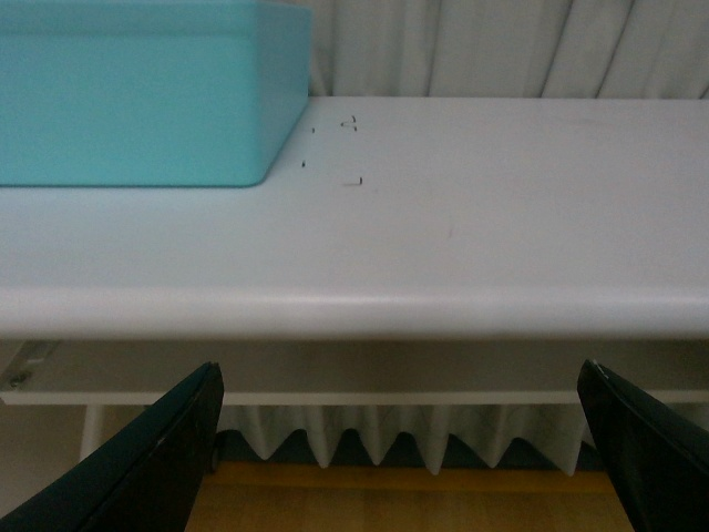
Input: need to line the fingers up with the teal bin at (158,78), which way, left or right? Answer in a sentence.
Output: For alignment with the teal bin, the direction of travel is left.
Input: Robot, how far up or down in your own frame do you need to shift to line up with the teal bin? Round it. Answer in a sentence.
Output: In the end effector frame, the vertical misalignment between the approach axis and the teal bin is 4 centimetres up.
